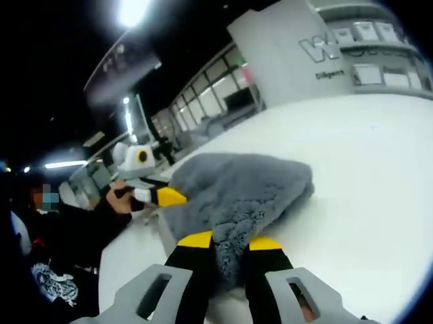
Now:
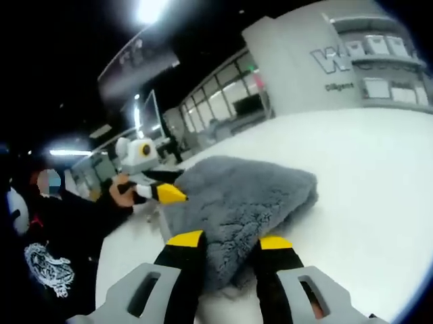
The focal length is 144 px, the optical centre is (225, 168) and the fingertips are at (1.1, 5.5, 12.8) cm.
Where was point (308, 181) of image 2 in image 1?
[304, 173]
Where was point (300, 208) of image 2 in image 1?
[296, 202]
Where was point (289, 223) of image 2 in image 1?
[285, 217]
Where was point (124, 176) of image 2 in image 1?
[121, 181]
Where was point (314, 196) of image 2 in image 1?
[310, 188]
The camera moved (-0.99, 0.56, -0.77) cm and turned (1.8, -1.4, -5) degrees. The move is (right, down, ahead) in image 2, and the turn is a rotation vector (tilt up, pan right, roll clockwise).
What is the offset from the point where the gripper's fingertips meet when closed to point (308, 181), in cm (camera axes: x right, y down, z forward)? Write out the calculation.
In image 1: (304, 173)
Lens distortion: too large to triangulate
Depth ≈ 13.3 cm
Right of the camera ≈ 8.7 cm
Down from the camera ≈ 1.4 cm
From the fingertips = (right, down, depth) - fingertips = (8.7, 1.4, 13.3) - (1.1, 5.5, 12.8) = (7.6, -4.1, 0.5) cm
Would the fingertips close on that exact spot? no
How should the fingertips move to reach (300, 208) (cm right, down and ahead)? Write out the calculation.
In image 1: (296, 202)
Lens distortion: too large to triangulate
Depth ≈ 14.5 cm
Right of the camera ≈ 8.6 cm
Down from the camera ≈ 4.6 cm
From the fingertips = (right, down, depth) - fingertips = (8.6, 4.6, 14.5) - (1.1, 5.5, 12.8) = (7.5, -0.9, 1.7) cm
Would the fingertips close on that exact spot? no
